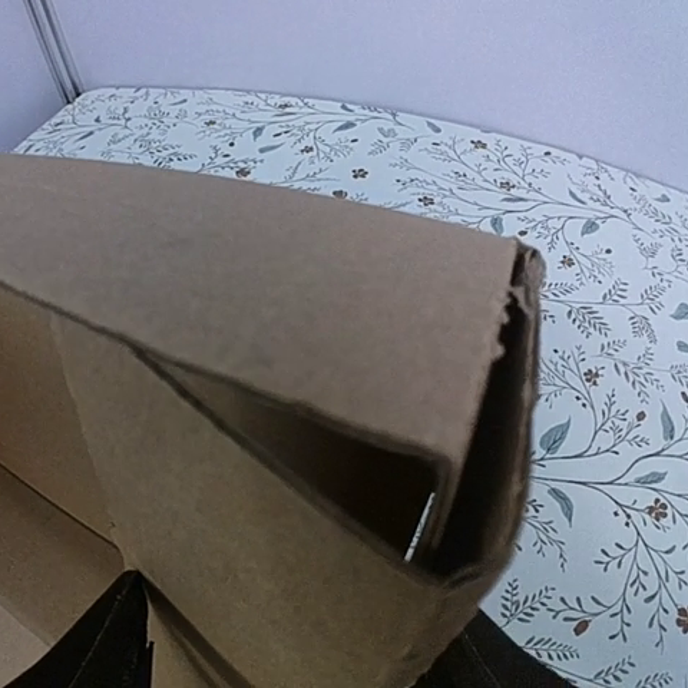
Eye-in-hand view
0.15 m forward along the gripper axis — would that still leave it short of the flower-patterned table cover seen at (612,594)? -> No.
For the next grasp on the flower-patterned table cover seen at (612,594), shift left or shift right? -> Right.
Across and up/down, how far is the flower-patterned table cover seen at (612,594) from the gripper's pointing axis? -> 0.199 m right / 0.137 m down.
